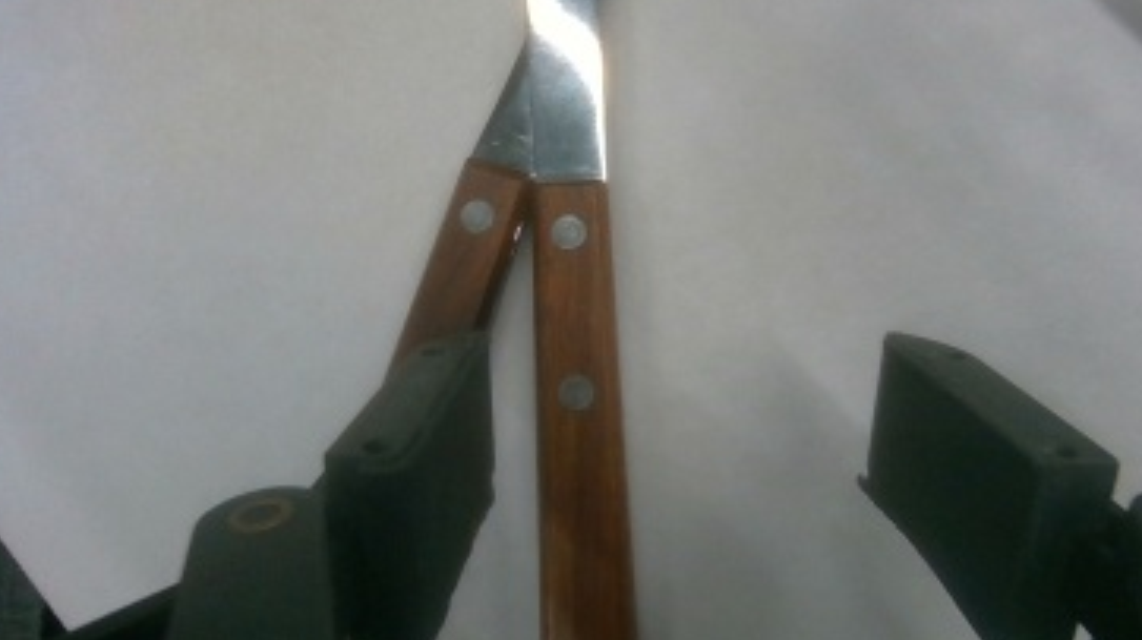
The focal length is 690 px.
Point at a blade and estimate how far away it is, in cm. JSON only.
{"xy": [563, 152], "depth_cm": 12.4}
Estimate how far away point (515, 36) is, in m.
0.136
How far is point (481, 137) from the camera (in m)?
0.126
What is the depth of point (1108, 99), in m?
0.130
